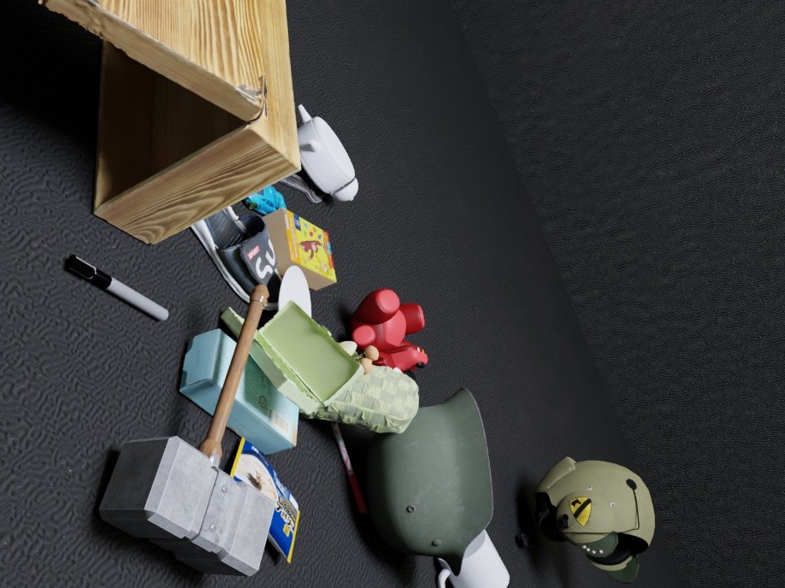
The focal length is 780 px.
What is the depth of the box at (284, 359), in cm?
96.6
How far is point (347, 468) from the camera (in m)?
1.144
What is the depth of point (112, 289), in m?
0.856
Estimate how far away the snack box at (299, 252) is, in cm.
121.5
